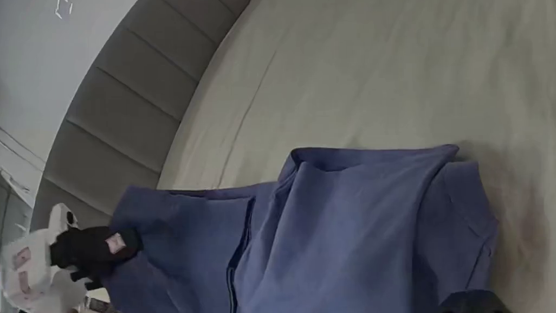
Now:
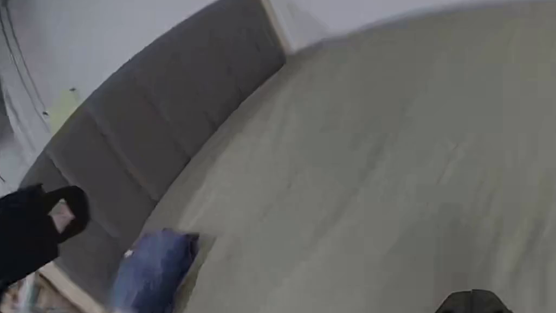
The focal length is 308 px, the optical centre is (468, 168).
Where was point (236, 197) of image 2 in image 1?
[216, 125]
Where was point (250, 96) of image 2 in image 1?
[222, 43]
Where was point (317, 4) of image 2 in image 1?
out of view
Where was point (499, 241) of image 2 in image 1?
[467, 46]
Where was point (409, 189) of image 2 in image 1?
[367, 36]
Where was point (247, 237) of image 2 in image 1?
[226, 153]
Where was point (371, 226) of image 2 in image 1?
[332, 83]
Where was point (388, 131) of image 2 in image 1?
[345, 0]
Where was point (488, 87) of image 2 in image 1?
out of view
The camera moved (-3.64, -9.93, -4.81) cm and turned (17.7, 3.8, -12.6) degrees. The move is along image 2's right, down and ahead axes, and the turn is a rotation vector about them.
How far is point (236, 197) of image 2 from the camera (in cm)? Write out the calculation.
In image 1: (216, 125)
Lens distortion: too large to triangulate
Estimated depth ~ 46.4 cm
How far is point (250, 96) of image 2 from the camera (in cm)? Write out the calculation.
In image 1: (222, 43)
Lens distortion: too large to triangulate
Estimated depth ~ 85.8 cm
